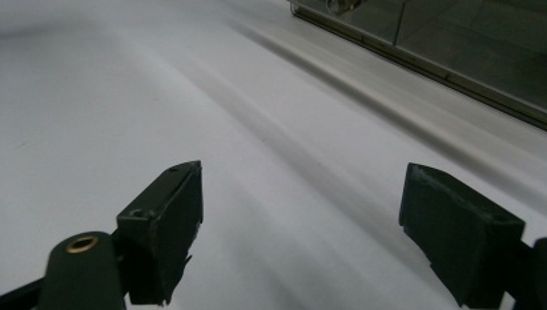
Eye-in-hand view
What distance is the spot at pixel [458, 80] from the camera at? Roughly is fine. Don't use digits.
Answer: One hundred ninety millimetres.
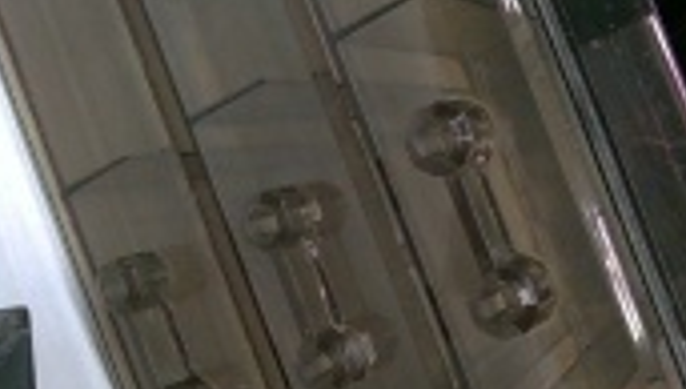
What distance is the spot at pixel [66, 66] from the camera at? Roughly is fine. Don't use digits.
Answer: One hundred seventy-one millimetres.
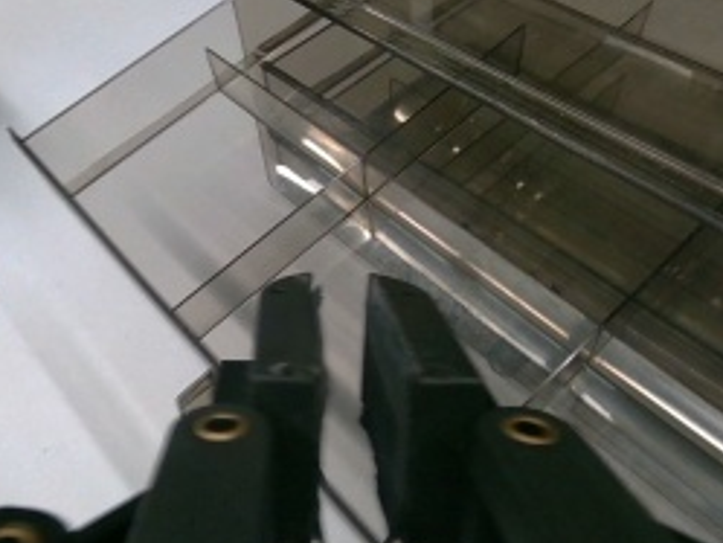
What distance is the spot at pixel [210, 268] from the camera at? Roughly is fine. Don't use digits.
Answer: Two hundred fifty-eight millimetres.
